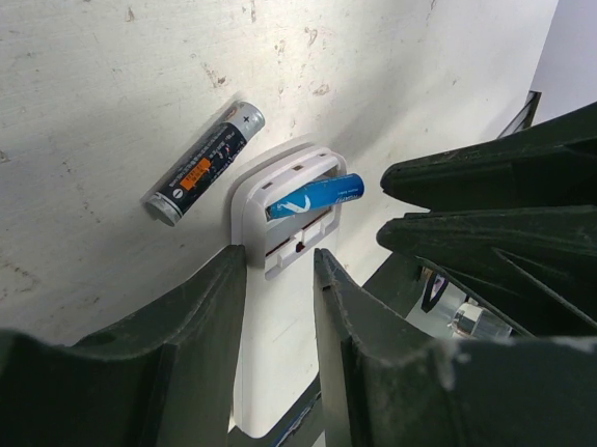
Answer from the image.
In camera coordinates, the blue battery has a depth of 162 millimeters.
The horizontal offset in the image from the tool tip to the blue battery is 15 millimeters right.
